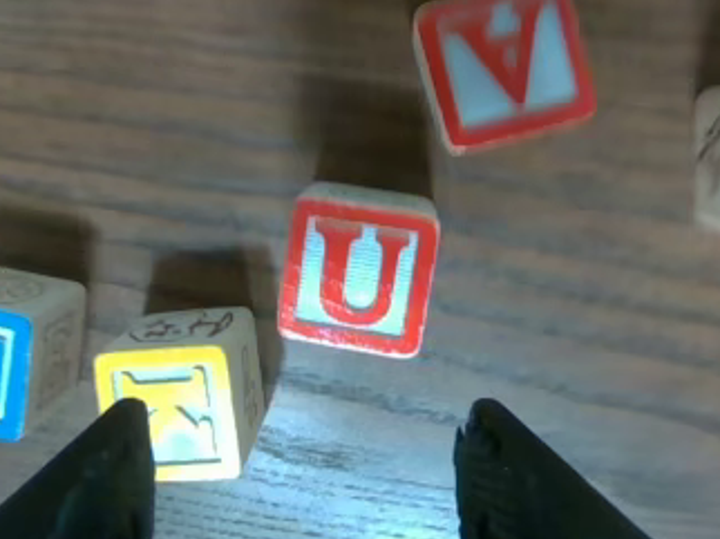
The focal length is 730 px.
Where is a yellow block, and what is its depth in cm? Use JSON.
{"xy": [171, 376], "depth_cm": 15.6}
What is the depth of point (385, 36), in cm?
17.2
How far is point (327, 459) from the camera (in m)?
0.185
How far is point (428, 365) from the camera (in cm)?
17.9
